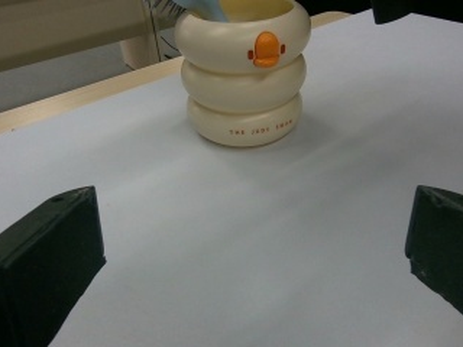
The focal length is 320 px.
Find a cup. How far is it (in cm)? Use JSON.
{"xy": [242, 52], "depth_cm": 20.7}
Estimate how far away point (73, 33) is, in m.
1.404
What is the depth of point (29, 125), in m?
0.318
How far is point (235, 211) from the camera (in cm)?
22.0
